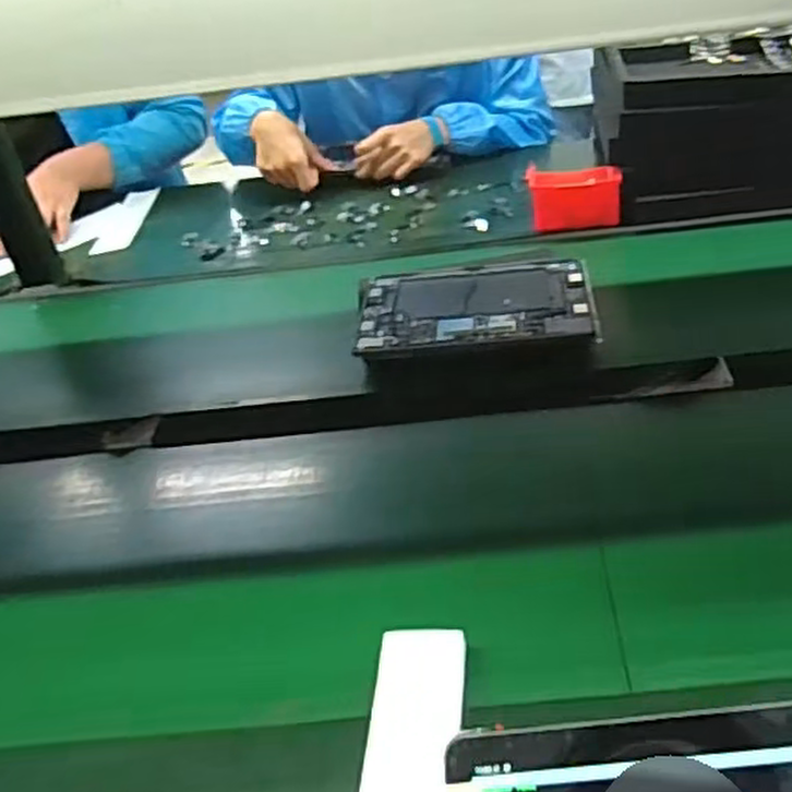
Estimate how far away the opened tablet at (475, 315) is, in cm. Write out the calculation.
Edges: (358, 321), (594, 300)
Real span ≈ 28.1 cm
Span in pixels = √((594 - 358)² + (321 - 300)²) = 237 px
Focal length ≈ 790 px
Distance = focal length × real span / span in pixels = 790 × 28.1 / 237 = 93.7 cm
